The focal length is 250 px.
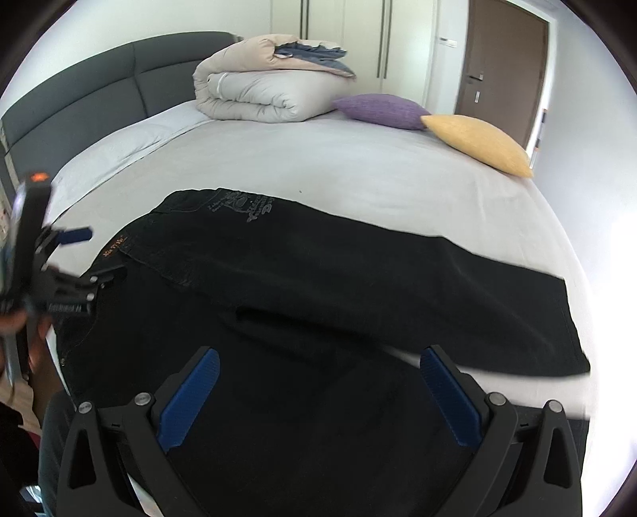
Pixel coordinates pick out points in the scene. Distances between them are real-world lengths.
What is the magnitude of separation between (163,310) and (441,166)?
70.8cm

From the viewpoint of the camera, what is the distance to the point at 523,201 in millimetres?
488

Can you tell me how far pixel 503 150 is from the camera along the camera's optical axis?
54.6 centimetres

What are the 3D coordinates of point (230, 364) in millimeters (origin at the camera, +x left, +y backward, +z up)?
(87, -216, -86)

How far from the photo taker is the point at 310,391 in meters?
0.202

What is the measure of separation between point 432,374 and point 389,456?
11.7cm

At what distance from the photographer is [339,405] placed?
194 millimetres

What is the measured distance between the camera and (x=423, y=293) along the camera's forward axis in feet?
0.859

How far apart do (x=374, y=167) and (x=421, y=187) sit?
12.5 centimetres

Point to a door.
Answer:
[501, 72]

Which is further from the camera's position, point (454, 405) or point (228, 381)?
point (228, 381)

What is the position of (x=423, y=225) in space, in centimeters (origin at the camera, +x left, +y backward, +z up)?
(-17.5, -38.4, 8.6)

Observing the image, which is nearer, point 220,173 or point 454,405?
point 454,405

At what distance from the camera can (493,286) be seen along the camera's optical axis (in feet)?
0.895

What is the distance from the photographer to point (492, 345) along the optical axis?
8.43 inches

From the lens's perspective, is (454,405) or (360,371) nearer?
(454,405)

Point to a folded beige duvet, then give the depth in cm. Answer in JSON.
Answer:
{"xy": [263, 92], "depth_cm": 79.7}

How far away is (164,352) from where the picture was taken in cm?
21.2

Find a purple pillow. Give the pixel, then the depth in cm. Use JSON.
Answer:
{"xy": [378, 111], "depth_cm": 81.8}

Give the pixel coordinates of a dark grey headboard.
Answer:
(100, 88)

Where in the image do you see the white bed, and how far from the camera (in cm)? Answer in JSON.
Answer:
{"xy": [358, 167], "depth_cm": 53.1}

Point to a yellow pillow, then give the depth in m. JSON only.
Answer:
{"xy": [477, 143], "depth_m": 0.600}

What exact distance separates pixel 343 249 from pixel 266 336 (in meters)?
0.146
